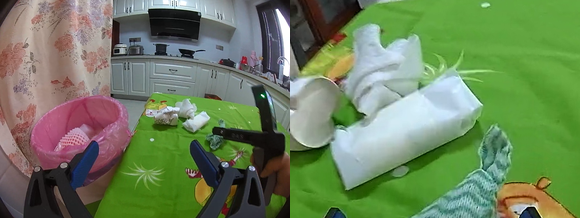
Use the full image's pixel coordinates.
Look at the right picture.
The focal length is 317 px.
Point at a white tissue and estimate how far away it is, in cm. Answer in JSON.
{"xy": [383, 73], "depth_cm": 20.5}
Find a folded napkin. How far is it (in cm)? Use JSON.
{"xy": [409, 127], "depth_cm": 18.5}
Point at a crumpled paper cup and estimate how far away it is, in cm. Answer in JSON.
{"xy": [300, 119], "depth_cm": 20.3}
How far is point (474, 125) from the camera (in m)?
0.203
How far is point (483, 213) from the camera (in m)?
0.121
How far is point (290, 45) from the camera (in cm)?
63.4
